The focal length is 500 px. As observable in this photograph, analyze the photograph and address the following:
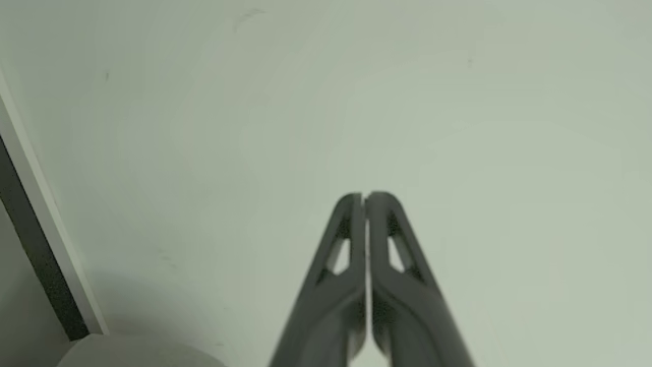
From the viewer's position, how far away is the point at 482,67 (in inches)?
21.45

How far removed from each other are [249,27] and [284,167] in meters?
0.184

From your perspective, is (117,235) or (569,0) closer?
(569,0)

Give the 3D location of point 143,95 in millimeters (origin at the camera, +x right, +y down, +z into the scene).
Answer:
(-218, -106, 600)

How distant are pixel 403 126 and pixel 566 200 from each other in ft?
0.809

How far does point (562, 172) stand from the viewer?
0.615 metres

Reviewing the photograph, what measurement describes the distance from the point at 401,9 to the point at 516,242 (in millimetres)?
370

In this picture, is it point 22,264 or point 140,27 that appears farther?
point 22,264

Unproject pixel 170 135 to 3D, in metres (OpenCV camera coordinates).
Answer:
(-0.196, -0.060, 0.632)

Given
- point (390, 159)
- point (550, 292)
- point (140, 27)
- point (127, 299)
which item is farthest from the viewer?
point (127, 299)

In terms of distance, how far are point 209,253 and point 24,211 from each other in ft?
0.859

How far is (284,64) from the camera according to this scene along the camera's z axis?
56.3 centimetres

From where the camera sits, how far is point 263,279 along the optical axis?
76.6 centimetres

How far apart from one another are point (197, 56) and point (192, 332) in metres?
0.497

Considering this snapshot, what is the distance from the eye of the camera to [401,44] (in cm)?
53.7

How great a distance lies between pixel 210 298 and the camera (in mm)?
800

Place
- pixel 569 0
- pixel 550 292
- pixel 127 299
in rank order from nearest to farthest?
pixel 569 0
pixel 550 292
pixel 127 299

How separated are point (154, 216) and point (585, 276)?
0.630 metres

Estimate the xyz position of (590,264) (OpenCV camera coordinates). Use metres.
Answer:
(0.382, 0.118, 0.698)

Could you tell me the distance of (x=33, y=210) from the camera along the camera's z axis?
2.340 feet

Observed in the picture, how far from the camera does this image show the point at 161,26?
21.65 inches

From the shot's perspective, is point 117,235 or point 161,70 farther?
point 117,235

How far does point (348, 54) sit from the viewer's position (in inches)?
21.63
